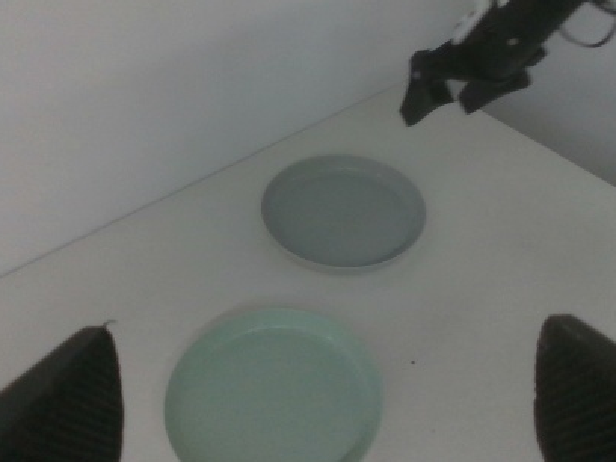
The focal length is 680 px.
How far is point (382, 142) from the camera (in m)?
0.866
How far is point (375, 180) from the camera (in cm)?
81.1
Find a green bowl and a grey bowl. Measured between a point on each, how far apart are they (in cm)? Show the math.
Green bowl: pixel (272, 391), depth ≈ 60.9 cm
Grey bowl: pixel (343, 212), depth ≈ 77.2 cm
Offset across the image ≈ 17.2 cm
Depth offset = 77.2 - 60.9 = 16.3 cm
Total distance = √(offset across the image² + depth offset²) = √(17.2² + 16.3²) = 23.7 cm
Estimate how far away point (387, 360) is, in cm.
63.5
